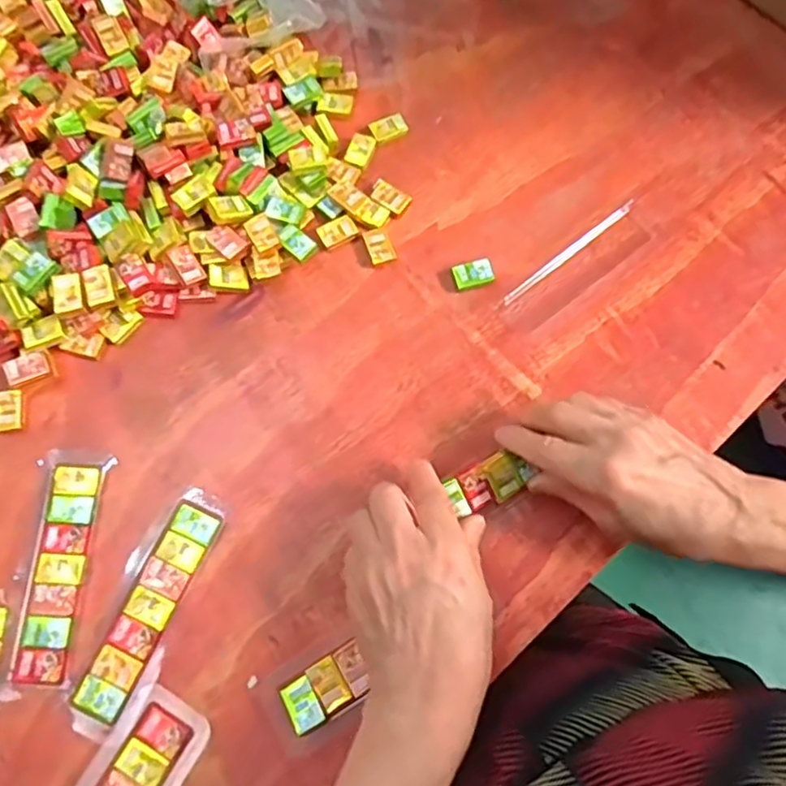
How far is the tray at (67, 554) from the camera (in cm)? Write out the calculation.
Edge pixels: (83, 452), (39, 686)
Actual span ≈ 13.9 cm
Apparent span = sqrt((83 - 39)^2 + (686 - 452)^2) = 238 px
Focal length ≈ 620 px
Distance = focal length * actual span / apparent span = 620 * 13.9 / 238 = 36.2 cm
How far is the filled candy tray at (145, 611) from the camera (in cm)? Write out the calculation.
Edge pixels: (203, 493), (76, 730)
Actual span ≈ 15.3 cm
Apparent span = sqrt((203 - 76)^2 + (730 - 493)^2) = 269 px
Distance = focal length * actual span / apparent span = 620 * 15.3 / 269 = 35.3 cm
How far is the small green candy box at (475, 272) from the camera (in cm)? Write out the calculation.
Edge pixels: (452, 280), (493, 269)
Actual span ≈ 2.8 cm
Apparent span = sqrt((493 - 452)^2 + (280 - 269)^2) = 42 px
Distance = focal length * actual span / apparent span = 620 * 2.8 / 42 = 41.3 cm
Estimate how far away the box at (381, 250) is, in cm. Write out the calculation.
Edge pixels: (373, 229), (385, 263)
Actual span ≈ 2.4 cm
Apparent span = sqrt((385 - 373)^2 + (263 - 229)^2) = 36 px
Distance = focal length * actual span / apparent span = 620 * 2.4 / 36 = 41.3 cm
